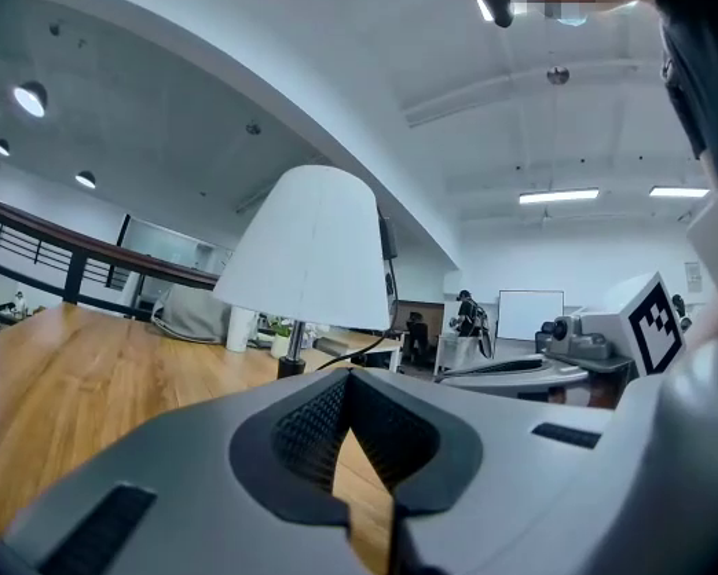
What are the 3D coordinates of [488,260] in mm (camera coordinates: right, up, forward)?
(2578, 490, 3710)

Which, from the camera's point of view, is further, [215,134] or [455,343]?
[455,343]

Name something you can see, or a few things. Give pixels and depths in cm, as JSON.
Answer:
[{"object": "lamp", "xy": [307, 255], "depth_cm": 16.8}]

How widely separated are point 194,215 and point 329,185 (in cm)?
498.9

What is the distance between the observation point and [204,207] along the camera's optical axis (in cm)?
347.9

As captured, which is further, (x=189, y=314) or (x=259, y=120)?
(x=259, y=120)

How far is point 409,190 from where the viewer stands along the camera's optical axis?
2.182m

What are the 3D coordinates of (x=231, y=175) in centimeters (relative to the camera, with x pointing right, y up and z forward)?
(-202.7, 174.5, 268.6)

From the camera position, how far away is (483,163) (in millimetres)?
2373

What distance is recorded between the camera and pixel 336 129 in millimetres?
1232

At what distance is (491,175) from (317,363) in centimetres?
345.0

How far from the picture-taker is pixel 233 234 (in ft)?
13.772

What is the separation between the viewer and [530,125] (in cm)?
157.4

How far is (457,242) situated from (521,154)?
1.968 meters

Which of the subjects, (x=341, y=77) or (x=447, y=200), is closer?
(x=341, y=77)

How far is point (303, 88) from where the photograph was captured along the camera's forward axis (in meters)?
0.960

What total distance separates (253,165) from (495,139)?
329.6 centimetres

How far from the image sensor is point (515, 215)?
3348 mm
